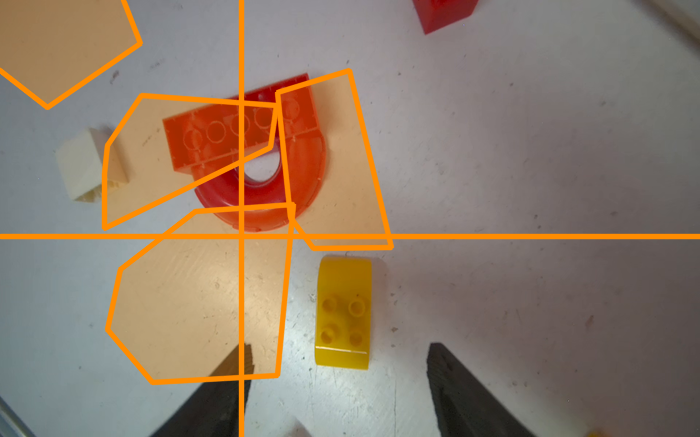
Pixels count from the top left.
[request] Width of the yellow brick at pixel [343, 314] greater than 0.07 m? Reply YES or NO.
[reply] NO
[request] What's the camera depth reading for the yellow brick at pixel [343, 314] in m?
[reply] It's 0.143 m away.
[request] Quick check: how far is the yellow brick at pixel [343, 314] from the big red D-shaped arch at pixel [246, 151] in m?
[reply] About 0.111 m, straight-line.
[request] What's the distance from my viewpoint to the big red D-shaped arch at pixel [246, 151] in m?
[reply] Close to 0.155 m.
